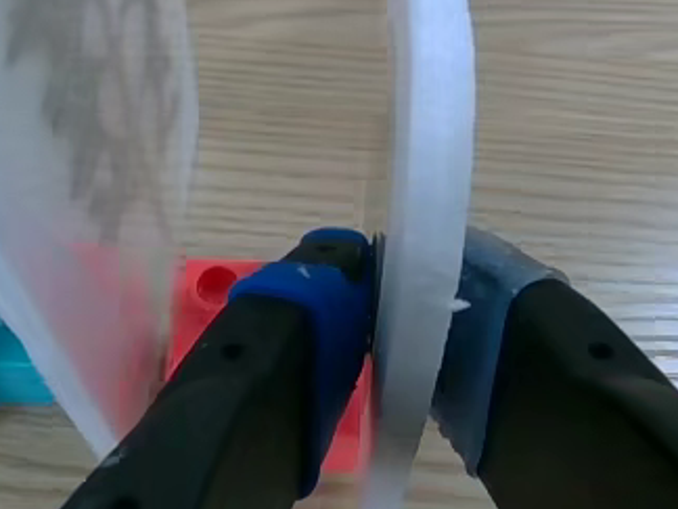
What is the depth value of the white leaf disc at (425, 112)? 9.7 centimeters.
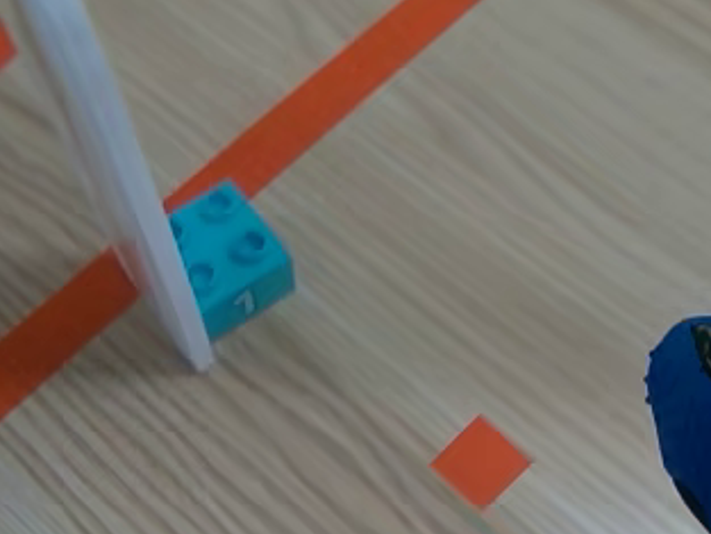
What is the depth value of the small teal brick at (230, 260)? 24.5 centimeters.
